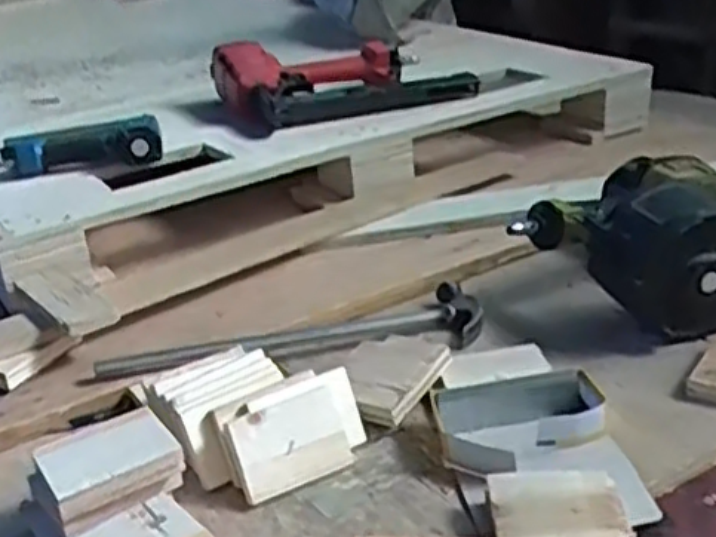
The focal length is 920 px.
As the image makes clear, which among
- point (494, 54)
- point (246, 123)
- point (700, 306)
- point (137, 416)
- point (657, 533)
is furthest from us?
point (494, 54)

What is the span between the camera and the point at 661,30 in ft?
7.50

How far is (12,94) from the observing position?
4.814 feet

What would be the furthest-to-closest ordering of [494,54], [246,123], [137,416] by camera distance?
[494,54], [246,123], [137,416]

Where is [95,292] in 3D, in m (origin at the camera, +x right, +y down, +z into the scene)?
(-0.274, 0.026, 0.950)

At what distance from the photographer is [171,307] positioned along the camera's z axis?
905 mm

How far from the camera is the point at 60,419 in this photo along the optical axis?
0.79 metres

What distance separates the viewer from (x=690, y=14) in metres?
2.28

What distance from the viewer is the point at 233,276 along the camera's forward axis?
945mm

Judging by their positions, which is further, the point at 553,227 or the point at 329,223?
the point at 329,223

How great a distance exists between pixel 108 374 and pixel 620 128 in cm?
79.9

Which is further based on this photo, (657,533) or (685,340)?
(685,340)

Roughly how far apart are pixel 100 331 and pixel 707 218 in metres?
0.55

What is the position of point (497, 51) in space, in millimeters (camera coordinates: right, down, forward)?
(204, -319, 1352)

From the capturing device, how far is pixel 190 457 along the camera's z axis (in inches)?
26.94

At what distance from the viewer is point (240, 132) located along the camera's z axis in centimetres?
114.7

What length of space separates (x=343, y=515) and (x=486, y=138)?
79.0 cm

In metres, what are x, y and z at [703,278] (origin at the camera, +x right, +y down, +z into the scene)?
(0.292, 0.008, 0.786)

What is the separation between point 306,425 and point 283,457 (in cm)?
3.1

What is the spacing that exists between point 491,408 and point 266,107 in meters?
0.54

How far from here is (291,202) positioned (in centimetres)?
117.4

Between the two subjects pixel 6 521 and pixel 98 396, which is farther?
pixel 98 396

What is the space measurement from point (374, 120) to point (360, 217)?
0.494 feet
